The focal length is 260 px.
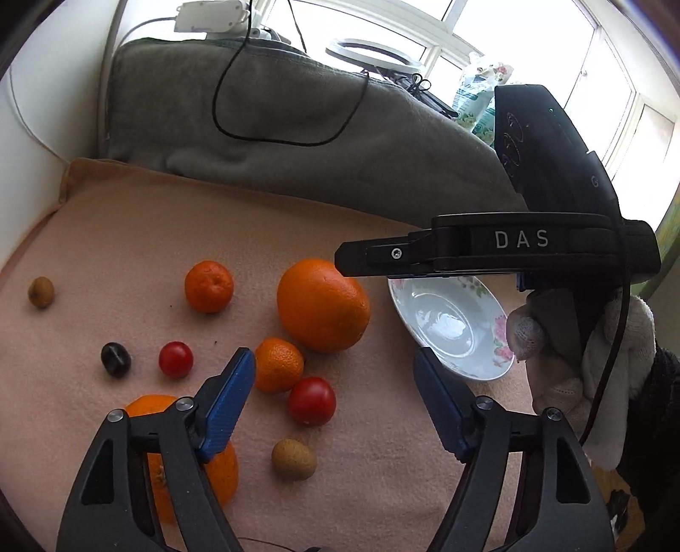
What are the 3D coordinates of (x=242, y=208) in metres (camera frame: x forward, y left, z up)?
(0.296, 0.112, 0.090)

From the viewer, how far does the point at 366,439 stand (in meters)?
0.16

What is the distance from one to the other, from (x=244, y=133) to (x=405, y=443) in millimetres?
350

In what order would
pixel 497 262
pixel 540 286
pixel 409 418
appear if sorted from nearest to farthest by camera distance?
pixel 497 262 → pixel 540 286 → pixel 409 418

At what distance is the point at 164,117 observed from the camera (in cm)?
22.9

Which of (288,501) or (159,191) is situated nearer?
(288,501)

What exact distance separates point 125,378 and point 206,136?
280 millimetres

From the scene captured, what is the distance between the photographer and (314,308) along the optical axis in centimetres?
17.7

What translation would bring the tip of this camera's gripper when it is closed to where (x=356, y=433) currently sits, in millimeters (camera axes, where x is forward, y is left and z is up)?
(33, -15, -73)

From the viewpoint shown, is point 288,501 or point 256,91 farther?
point 256,91

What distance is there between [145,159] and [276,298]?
277 mm

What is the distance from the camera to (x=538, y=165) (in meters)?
0.09

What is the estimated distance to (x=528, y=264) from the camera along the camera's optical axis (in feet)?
0.23

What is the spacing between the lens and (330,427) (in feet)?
0.53

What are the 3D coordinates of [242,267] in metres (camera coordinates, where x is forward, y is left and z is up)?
(0.238, 0.089, 0.014)

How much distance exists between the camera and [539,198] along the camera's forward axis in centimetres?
10.6

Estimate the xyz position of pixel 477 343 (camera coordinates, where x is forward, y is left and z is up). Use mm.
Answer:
(270, -167, -72)

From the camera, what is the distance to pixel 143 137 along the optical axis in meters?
0.24

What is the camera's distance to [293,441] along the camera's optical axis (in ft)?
0.43

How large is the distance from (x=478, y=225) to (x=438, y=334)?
0.21m

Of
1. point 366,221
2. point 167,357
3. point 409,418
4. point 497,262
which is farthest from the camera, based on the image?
point 366,221

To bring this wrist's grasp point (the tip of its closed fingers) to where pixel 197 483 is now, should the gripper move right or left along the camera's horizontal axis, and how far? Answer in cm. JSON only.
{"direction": "left", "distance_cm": 3.3}

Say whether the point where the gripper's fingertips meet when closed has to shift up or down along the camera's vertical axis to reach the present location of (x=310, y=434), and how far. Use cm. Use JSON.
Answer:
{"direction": "down", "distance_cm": 6.7}

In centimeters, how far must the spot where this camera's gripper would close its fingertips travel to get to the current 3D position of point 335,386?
7.3

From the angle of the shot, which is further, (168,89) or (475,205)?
(475,205)

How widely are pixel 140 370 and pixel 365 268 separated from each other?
16.5 centimetres

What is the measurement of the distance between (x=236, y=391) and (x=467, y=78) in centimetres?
67.5
